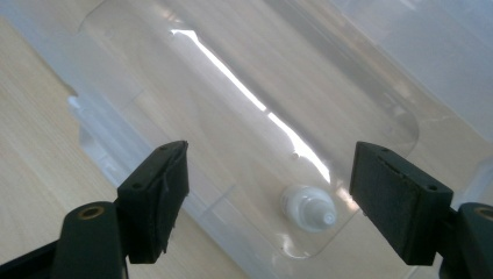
The estimated width of the small white bottle is 4.4 cm.
The distance between the lens and the small white bottle is 21.8 cm.
